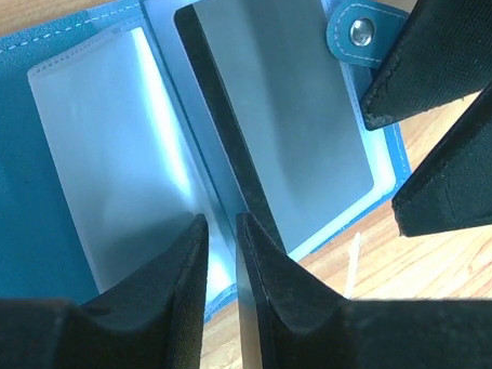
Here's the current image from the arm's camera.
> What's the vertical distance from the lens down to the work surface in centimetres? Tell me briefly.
The camera is 13.9 centimetres above the work surface.
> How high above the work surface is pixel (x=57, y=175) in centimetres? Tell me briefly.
Relative to the work surface, the height of pixel (x=57, y=175) is 0.0 centimetres.
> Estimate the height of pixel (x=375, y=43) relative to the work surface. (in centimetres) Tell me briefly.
Measured up from the work surface, pixel (x=375, y=43) is at 1.7 centimetres.
